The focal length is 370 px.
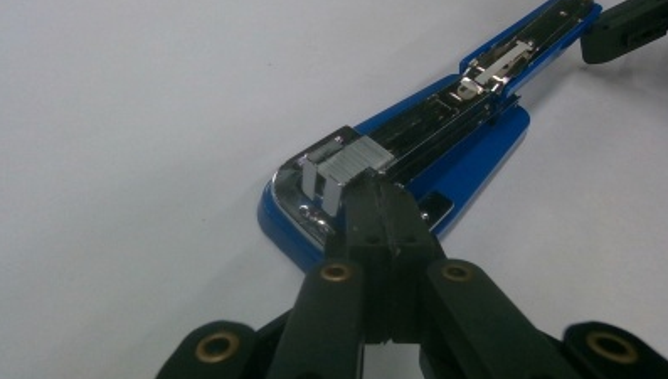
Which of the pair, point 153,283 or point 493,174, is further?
point 493,174

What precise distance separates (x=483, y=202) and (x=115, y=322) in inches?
5.40

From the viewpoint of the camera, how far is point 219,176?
14.4cm

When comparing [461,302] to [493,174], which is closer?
[461,302]

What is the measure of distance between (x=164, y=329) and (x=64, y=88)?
127mm

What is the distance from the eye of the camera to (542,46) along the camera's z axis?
0.175m

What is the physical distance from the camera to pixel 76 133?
15.0 cm

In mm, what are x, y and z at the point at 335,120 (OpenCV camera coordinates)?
(1, -33, 173)

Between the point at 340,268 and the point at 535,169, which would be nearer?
the point at 340,268

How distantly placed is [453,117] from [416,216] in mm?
69

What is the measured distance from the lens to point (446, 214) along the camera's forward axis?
0.124 m

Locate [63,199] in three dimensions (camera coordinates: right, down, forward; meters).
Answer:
(-0.096, 0.004, 0.130)

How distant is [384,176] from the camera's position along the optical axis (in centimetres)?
9.6

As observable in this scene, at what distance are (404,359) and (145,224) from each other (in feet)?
0.317

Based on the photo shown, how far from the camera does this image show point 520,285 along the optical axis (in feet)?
0.419

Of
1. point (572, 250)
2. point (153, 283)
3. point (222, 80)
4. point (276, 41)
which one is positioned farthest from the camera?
point (276, 41)

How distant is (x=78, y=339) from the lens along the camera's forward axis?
10.2 centimetres

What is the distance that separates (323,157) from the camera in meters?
0.091

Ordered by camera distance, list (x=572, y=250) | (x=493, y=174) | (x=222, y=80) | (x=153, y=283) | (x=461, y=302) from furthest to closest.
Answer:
(x=222, y=80), (x=493, y=174), (x=572, y=250), (x=153, y=283), (x=461, y=302)

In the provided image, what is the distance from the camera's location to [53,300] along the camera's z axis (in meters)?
0.108

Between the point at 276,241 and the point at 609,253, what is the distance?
0.129 metres

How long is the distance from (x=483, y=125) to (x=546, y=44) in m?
0.057

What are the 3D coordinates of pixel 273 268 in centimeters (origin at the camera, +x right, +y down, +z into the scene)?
(-2.0, 2.6, 12.2)
